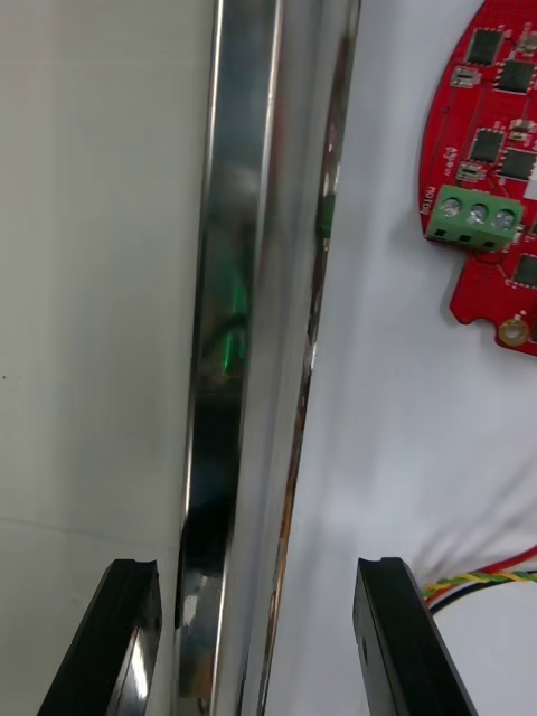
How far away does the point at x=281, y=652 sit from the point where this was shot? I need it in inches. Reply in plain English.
The point at x=281, y=652 has a depth from the camera of 5.2 in.
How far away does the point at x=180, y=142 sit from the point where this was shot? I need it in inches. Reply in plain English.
The point at x=180, y=142 has a depth from the camera of 4.0 in.
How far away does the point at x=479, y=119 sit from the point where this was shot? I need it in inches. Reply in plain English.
The point at x=479, y=119 has a depth from the camera of 3.6 in.
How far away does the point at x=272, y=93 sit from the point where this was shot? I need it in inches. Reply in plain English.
The point at x=272, y=93 has a depth from the camera of 2.8 in.
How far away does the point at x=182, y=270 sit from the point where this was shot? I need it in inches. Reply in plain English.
The point at x=182, y=270 has a depth from the camera of 4.3 in.
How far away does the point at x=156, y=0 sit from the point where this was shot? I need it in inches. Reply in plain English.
The point at x=156, y=0 has a depth from the camera of 3.8 in.
